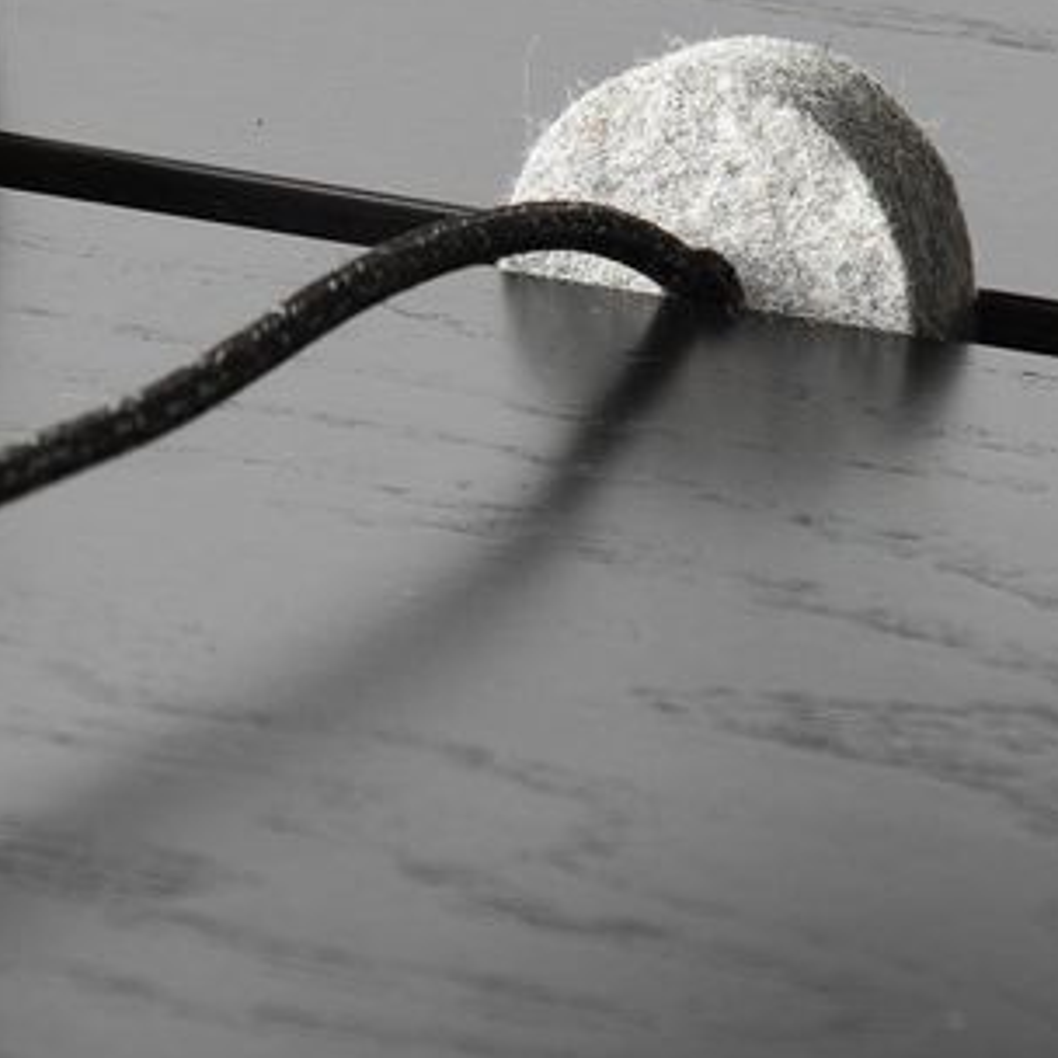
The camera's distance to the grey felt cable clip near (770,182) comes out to 788 mm.
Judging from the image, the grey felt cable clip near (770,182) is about 44 mm long.
